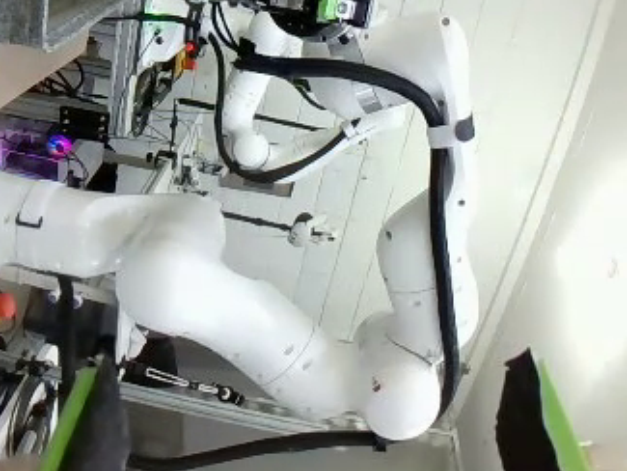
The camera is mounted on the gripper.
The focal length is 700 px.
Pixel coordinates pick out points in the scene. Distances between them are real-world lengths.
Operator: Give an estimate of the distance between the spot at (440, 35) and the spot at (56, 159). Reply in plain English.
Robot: From the spot at (440, 35) to the spot at (56, 159) it is 6.5 ft.
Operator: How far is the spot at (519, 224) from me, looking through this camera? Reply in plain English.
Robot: From the viewpoint of this photo, the spot at (519, 224) is 13.1 ft away.
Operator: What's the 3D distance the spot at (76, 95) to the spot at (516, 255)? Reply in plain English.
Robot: The spot at (76, 95) and the spot at (516, 255) are 9.4 ft apart.
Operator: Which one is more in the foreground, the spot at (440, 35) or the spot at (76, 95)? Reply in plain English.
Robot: Of the spot at (440, 35) and the spot at (76, 95), nearest the camera position is the spot at (440, 35).
